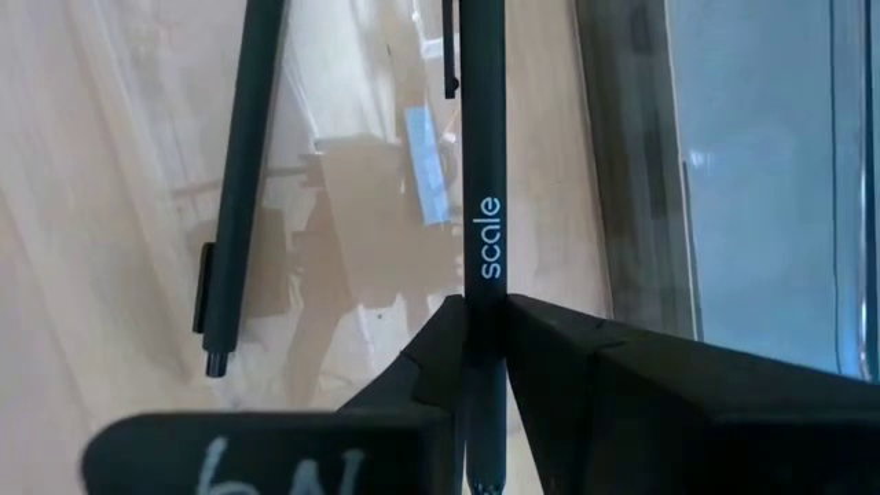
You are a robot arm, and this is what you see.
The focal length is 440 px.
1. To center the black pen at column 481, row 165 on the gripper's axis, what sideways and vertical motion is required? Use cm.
0.2 left and 3.7 up
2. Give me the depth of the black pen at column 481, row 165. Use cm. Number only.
9.8
